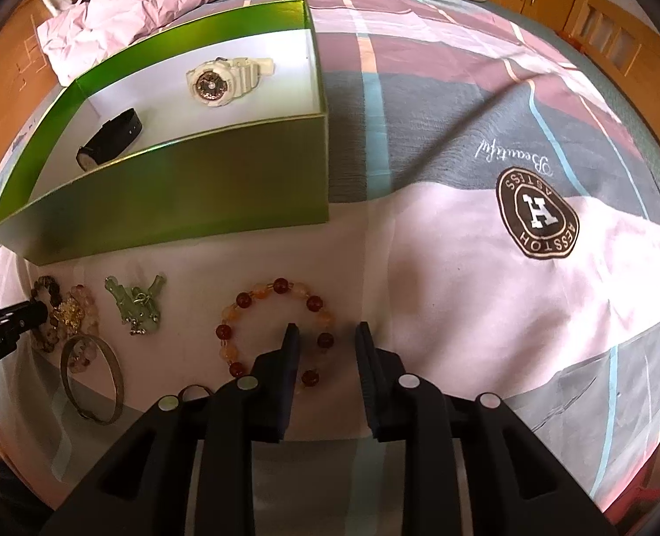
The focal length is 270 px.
Looking from the camera, how much further away is the point at (335,85) than the point at (195,201)?
=> roughly 8.4 cm
So how far is the point at (493,208) from the point at (195,201)?
=> roughly 17.7 cm
The point at (447,299) is how far from the camera?
=> roughly 13.4 cm
